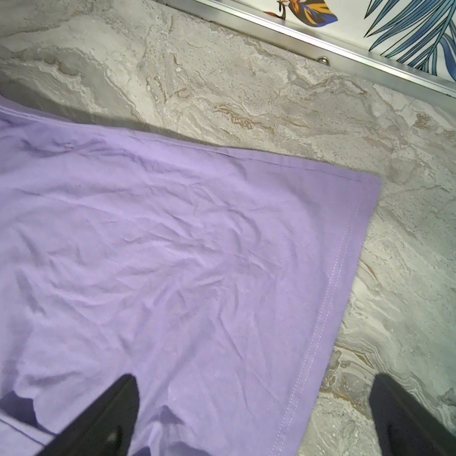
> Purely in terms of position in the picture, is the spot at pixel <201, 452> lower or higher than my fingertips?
lower
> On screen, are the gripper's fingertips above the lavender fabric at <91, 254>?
no
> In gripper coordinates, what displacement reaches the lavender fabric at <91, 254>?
left 18cm, down 6cm, forward 18cm
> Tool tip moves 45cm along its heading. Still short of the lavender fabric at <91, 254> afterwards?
no
